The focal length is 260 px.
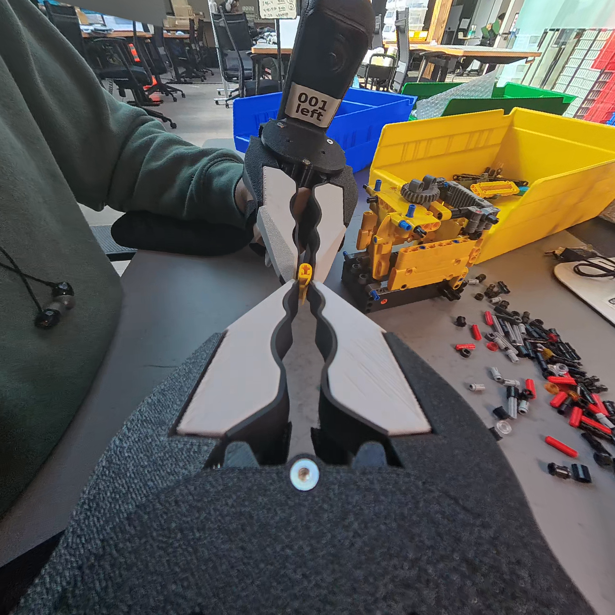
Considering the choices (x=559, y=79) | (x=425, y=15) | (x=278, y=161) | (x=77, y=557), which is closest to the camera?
(x=77, y=557)

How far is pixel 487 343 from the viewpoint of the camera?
0.230m

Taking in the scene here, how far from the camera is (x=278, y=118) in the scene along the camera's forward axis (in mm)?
224

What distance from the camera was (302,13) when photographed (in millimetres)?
155

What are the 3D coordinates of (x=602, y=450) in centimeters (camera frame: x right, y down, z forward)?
(19.0, 9.2, 16.6)

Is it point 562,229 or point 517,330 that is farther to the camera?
point 562,229

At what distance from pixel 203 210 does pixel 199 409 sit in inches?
11.81

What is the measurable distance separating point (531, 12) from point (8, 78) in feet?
21.673

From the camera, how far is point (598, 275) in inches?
11.04

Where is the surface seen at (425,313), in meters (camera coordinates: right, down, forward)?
(0.116, 0.006, 0.254)

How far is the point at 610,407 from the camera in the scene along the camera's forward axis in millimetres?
184

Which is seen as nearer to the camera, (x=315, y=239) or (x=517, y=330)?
(x=315, y=239)

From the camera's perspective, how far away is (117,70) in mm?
2740

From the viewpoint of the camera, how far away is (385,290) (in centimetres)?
23.6

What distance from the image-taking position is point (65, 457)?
16.6 cm

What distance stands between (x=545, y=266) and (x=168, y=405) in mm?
406

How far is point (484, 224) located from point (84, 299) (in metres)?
0.332

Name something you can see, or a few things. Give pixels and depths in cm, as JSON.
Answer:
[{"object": "yellow brick model", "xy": [422, 246], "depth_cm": 20.6}]
